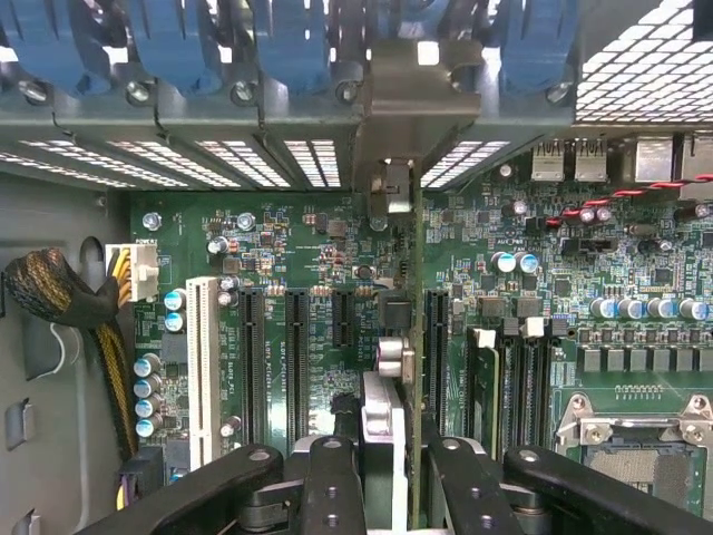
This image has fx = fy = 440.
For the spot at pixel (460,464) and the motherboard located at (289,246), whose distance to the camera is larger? the motherboard located at (289,246)
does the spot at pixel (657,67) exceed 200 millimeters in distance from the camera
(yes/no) no
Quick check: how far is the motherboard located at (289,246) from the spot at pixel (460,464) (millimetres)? 125 millimeters
